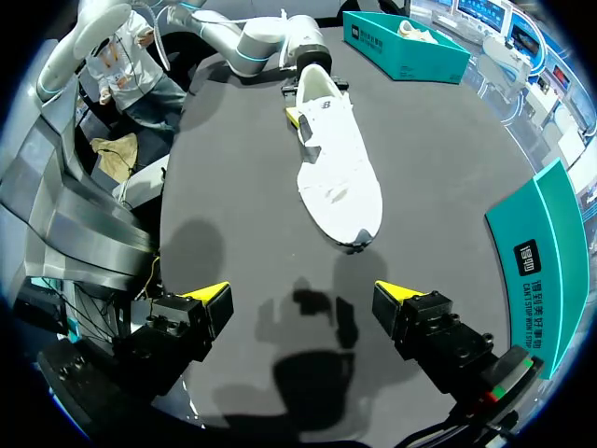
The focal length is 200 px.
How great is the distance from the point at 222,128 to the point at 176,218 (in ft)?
0.749

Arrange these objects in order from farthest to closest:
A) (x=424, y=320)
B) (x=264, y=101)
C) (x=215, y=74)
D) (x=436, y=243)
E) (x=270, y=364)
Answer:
(x=215, y=74), (x=264, y=101), (x=436, y=243), (x=270, y=364), (x=424, y=320)

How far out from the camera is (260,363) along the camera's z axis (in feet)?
0.728

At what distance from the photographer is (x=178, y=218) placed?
1.075 feet

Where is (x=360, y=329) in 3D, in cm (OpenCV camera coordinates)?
(7.8, 15.6, 22.7)

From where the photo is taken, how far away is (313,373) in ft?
0.686

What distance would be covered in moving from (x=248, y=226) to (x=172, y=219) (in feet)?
0.573

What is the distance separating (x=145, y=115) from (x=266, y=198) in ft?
4.602

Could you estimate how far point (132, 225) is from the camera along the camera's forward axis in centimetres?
49.9

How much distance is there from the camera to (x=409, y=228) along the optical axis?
0.880ft

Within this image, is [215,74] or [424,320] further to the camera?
[215,74]

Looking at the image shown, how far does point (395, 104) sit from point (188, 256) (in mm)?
530

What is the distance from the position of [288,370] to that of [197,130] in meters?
0.539

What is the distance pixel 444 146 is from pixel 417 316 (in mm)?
394

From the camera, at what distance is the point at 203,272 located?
28.4 cm

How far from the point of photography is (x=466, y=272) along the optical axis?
0.226 meters

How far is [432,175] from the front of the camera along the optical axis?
0.962 ft

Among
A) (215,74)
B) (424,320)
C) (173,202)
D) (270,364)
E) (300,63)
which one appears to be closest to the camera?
(424,320)

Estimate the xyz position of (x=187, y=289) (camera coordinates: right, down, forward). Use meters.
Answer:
(-0.192, 0.125, 0.274)

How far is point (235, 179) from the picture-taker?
0.340m

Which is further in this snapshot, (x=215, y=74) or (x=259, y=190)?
(x=215, y=74)

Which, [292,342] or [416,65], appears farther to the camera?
[416,65]

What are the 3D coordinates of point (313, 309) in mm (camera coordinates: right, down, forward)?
(15, 128, 246)
